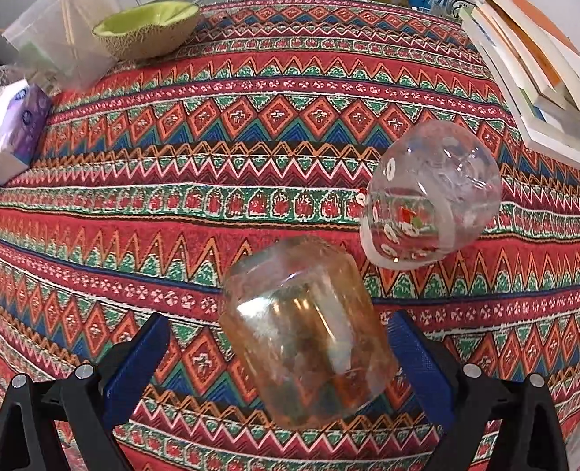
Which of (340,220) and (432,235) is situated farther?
(340,220)

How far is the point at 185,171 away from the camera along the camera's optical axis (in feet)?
1.09

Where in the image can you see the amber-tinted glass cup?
(305, 335)

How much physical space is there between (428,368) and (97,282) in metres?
0.38

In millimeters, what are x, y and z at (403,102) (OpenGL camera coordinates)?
(171, 198, -345)

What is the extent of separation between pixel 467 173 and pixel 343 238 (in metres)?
0.17

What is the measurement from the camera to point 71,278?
0.991 feet

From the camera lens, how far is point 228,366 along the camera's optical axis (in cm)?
26.7

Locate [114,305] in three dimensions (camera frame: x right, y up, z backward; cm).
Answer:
(-22.7, -9.1, -29.0)

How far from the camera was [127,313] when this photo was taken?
28.7 centimetres

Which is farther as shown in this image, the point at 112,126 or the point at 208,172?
the point at 112,126

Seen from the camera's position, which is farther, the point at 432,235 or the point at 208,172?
the point at 208,172

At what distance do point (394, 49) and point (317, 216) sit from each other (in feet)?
1.19

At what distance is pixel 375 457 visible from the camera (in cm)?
22.6

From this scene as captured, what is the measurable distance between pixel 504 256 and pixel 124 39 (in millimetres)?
647

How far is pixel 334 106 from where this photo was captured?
0.35m

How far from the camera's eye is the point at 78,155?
1.178 ft

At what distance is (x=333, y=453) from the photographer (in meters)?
0.23
